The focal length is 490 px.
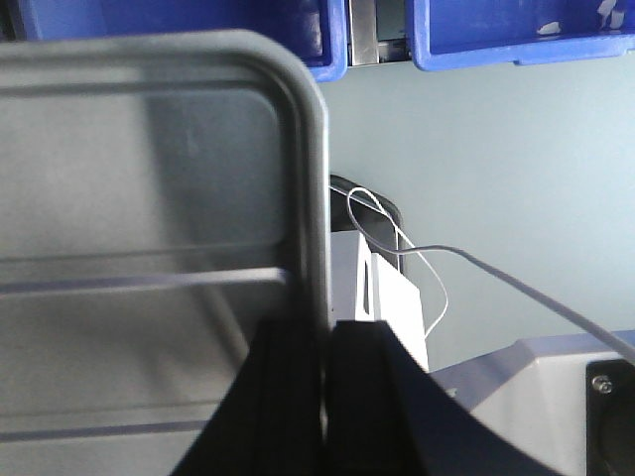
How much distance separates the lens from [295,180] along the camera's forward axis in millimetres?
123

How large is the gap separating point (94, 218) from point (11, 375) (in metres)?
0.057

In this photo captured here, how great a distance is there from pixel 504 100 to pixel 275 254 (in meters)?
0.864

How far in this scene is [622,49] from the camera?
50.2cm

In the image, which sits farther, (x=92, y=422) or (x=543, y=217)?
(x=543, y=217)

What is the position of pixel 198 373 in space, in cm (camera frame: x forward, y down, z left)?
(14.3, 4.4, 3.4)

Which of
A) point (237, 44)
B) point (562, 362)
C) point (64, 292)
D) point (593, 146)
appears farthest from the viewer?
point (593, 146)

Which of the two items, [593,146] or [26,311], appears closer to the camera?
[26,311]

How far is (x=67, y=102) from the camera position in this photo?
112mm

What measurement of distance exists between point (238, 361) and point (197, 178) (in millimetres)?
54

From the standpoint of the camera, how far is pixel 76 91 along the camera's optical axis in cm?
11.1

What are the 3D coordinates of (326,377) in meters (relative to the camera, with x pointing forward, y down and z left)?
(0.101, 0.032, -0.002)

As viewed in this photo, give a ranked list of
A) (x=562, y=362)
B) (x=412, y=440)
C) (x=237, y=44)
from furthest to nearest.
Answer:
(x=562, y=362), (x=237, y=44), (x=412, y=440)

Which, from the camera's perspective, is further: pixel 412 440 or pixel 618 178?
pixel 618 178

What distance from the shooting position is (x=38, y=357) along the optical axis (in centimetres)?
14.0

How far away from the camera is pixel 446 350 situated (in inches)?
53.26

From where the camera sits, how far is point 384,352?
0.102 metres

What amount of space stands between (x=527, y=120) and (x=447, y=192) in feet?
0.620

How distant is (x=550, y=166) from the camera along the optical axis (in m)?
0.915

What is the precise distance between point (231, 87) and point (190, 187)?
2.8cm

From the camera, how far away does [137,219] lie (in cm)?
12.5

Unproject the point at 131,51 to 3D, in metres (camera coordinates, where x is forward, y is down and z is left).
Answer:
(0.102, -0.035, 0.038)

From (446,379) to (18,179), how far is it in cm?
31.4
